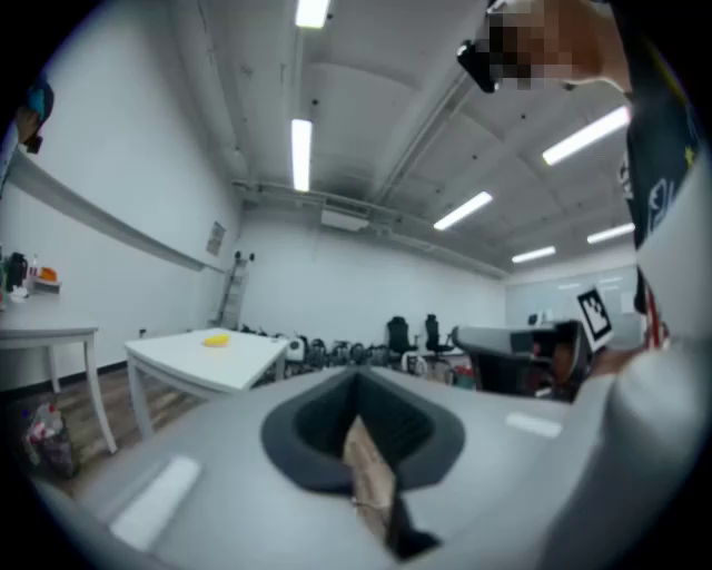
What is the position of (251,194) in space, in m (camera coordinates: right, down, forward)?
(-2.307, -1.962, 3.039)

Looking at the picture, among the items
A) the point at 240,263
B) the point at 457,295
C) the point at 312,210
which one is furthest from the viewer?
the point at 457,295

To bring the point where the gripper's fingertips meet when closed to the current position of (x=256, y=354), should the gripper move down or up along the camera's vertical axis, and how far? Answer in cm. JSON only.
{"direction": "down", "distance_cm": 31.9}

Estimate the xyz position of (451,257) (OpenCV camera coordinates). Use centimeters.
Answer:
(290.0, -83.0, 481.5)

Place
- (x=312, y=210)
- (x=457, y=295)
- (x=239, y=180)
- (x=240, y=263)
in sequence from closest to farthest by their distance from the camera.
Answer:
(x=239, y=180) → (x=240, y=263) → (x=312, y=210) → (x=457, y=295)

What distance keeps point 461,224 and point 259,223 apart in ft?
17.41

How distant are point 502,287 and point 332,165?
723.1 cm

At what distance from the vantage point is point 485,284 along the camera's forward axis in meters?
5.20

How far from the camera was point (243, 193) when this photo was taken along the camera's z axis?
294.9 centimetres

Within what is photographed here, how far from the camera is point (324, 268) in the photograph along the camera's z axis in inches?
150.25

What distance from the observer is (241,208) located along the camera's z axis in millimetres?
3275

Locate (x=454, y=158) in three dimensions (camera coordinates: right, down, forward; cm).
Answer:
(171.0, -223.6, 232.6)

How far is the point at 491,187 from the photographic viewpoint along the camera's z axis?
267.8cm

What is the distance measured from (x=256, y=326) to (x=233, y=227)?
2.25 m

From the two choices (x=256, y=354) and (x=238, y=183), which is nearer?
(x=256, y=354)

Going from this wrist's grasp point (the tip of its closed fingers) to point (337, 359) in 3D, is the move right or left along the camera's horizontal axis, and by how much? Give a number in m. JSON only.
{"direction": "left", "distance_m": 0.390}

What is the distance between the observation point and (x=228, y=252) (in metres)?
3.15

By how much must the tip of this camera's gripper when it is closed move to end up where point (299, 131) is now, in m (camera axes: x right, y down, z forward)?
(-0.674, -1.798, 1.358)

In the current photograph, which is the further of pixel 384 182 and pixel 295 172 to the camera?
pixel 384 182

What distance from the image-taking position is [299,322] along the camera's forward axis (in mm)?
3518

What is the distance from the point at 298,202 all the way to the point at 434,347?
4690 millimetres

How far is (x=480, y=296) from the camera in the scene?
5037 millimetres

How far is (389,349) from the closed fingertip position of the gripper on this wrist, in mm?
3902

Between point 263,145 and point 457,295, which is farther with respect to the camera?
point 457,295

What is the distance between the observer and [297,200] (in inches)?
129.08

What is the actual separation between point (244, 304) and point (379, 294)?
314.0cm

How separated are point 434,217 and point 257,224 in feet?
14.82
